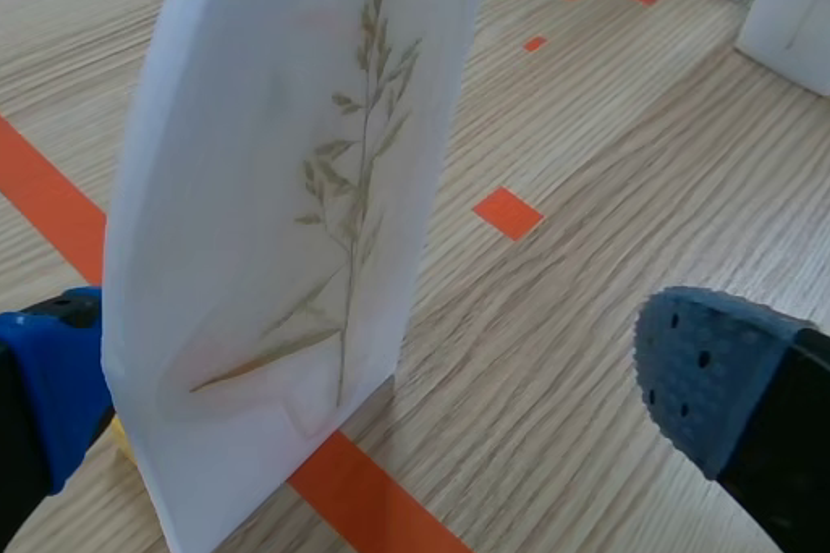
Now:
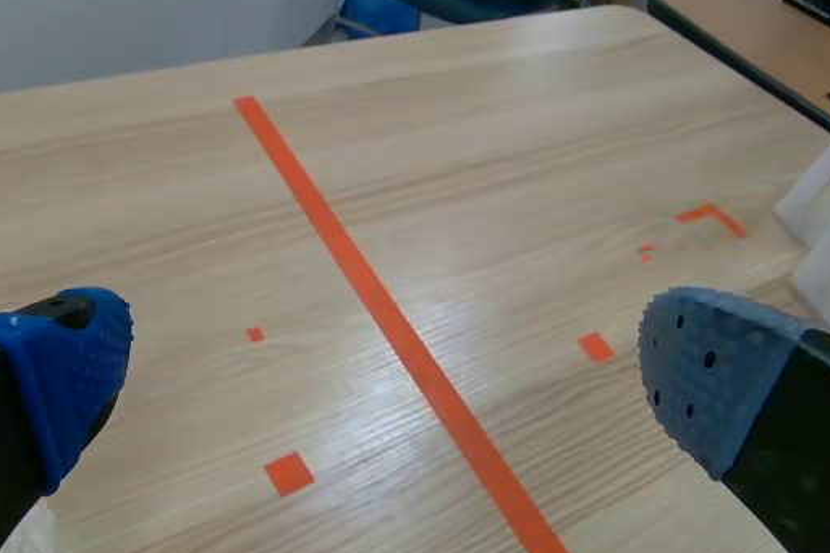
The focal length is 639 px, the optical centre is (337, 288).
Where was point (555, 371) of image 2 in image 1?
[454, 273]
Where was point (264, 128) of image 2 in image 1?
out of view
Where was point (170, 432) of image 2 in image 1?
out of view
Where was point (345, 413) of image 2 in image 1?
hidden
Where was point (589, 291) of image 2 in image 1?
[469, 125]
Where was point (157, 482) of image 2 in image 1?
out of view
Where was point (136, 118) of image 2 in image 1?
out of view
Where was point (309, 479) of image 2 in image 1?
out of view
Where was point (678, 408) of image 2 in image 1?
on the gripper
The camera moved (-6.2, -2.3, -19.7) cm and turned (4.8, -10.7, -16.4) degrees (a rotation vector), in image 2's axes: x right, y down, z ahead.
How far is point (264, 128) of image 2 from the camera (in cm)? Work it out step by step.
In image 1: out of view, so can't triangulate
Depth by eye ≈ 51.8 cm
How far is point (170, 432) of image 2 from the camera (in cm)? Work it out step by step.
In image 1: out of view, so can't triangulate
Depth by eye ≈ 33.6 cm
